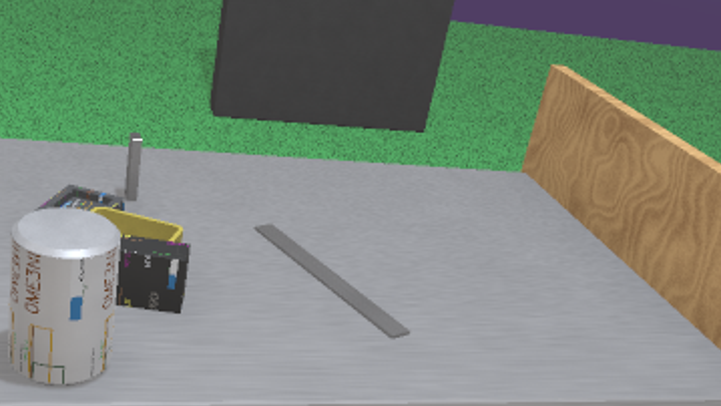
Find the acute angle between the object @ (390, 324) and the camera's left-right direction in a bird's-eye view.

51 deg

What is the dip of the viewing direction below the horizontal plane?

23 deg

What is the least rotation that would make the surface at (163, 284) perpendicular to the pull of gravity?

90 deg

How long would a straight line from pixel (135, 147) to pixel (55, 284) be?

335 mm

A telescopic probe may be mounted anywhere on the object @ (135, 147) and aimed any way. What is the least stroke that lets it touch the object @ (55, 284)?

259 mm

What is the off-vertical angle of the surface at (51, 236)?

89 deg

